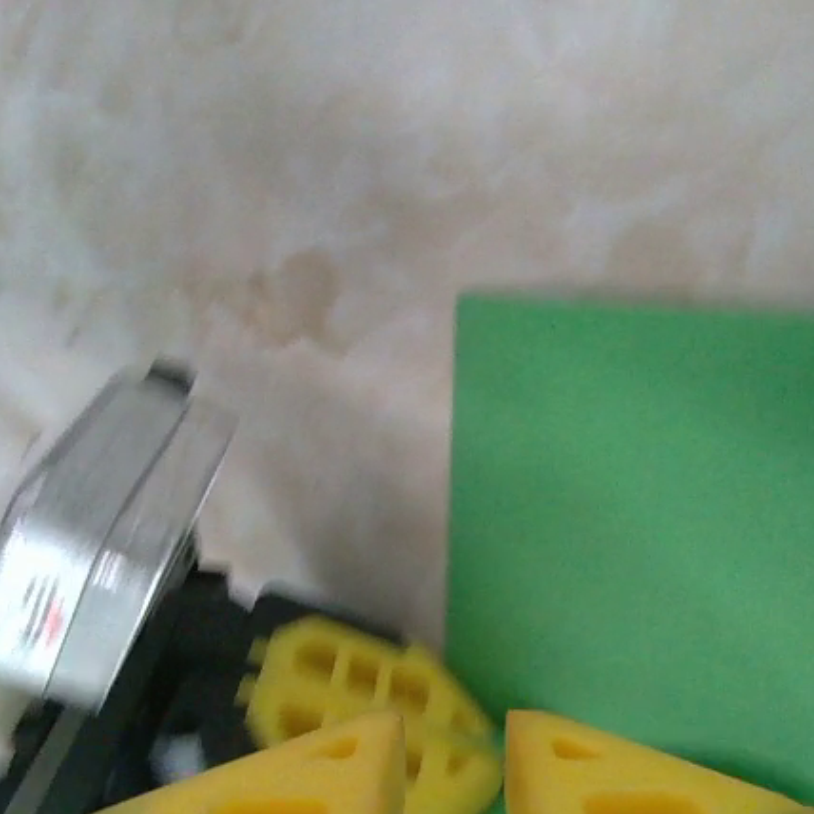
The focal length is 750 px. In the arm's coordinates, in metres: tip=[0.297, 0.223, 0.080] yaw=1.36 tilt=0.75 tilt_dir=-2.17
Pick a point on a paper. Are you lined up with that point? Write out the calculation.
Paper: at (702, 535)
Going straight down, the gripper lands at: (696, 588)
Error right in the image ≈ 0.001 m
Error up in the image ≈ 0.011 m
Image right, in the arm's axes = (cos(yaw), sin(yaw)) = (cos(1.36), sin(1.36)) = (0.209, 0.978)
Image up, in the arm's axes = (-sin(yaw), cos(yaw)) = (-0.978, 0.209)
Move = error right × image right + error up × image up = 0.001 × (0.209, 0.978) + 0.011 × (-0.978, 0.209) = (-0.011, 0.003) m
Goal = tip + move = (0.297, 0.223) + (-0.011, 0.003) = (0.286, 0.226) m
Distance to move = √((-0.011)² + 0.003²) = 0.011 m
Lined up (within 0.02 m)? 0.011 < 0.02, so yes
